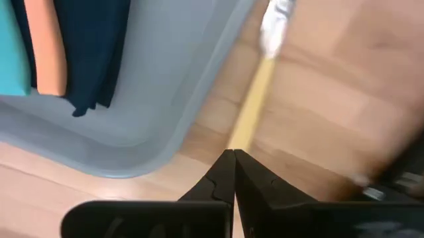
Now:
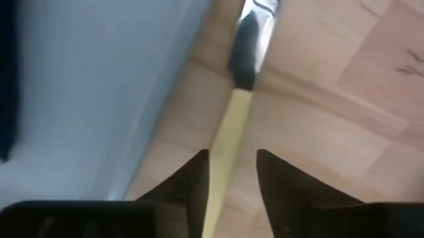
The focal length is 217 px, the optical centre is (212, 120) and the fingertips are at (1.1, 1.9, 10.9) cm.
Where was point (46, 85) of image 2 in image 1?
[139, 57]
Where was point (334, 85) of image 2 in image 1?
[327, 54]
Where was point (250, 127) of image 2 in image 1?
[273, 85]
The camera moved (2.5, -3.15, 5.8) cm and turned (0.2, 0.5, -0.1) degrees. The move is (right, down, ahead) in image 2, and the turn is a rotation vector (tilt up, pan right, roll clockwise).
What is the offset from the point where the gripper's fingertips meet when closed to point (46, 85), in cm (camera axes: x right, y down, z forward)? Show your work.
Same point in image 1: (139, 57)
Lens distortion: small
With the camera's turn undone = (139, 57) rotated by (-0.2, -0.5, 0.1) degrees = (137, 58)
Disparity in x = 137 − 46 = 91 px
Pixels from centre = 137 − 212 = -75 px
Depth = (focal length × move right − pixels from centre × move ahead) / disparity = (217 × 2.5 − (-75) × 5.8) / 91 = (542.5 − (-435)) / 91 = 977.5 / 91 = 10.7 cm
Right of the camera = (x − centre x) × depth / focal length = (46 − 212) × 10.7 / 217 = -8.2 cm
Down from the camera = (y − centre y) × depth / focal length = (85 − 120) × 10.7 / 217 = -1.7 cm
Offset = (right, down, depth) − fingertips = (-8.2, -1.7, 10.7) − (1.1, 1.9, 10.9) = (-9.3, -3.6, -0.2) cm
Between the fingers? no
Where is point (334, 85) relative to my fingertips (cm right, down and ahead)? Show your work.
Same point in image 1: (327, 54)
Lens distortion: small
With the camera's turn undone = (327, 54) rotated by (-0.2, -0.5, 0.1) degrees = (325, 55)
Disparity in y = 55 − 85 = -30 px
Pixels from centre = 55 − 120 = -65 px
Depth = (focal length × move down − pixels from centre × move ahead) / disparity = (217 × (-3.15) − (-65) × 5.8) / (-30) = (-683.55 − (-377)) / (-30) = -306.55 / (-30) = 10.2 cm
Right of the camera = (x − centre x) × depth / focal length = (334 − 212) × 10.2 / 217 = 5.7 cm
Down from the camera = (y − centre y) × depth / focal length = (85 − 120) × 10.2 / 217 = -1.6 cm
Offset = (right, down, depth) − fingertips = (5.7, -1.6, 10.2) − (1.1, 1.9, 10.9) = (4.6, -3.5, -0.7) cm
Between the fingers? no
